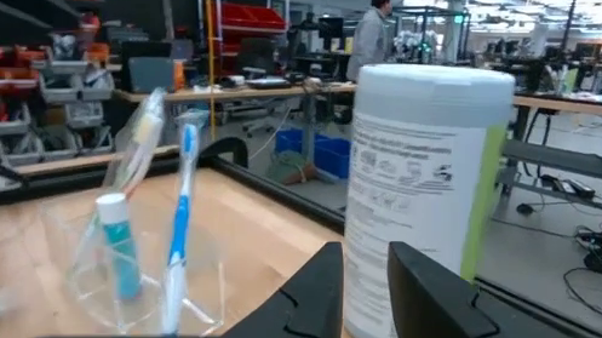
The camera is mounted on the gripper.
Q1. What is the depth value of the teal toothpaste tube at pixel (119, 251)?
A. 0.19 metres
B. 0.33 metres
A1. B. 0.33 metres

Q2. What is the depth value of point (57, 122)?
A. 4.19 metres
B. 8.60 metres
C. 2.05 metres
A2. C. 2.05 metres

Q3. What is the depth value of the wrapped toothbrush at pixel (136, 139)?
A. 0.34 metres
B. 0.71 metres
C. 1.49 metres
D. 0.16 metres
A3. A. 0.34 metres

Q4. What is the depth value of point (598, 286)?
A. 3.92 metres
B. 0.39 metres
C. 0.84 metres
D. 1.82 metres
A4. D. 1.82 metres

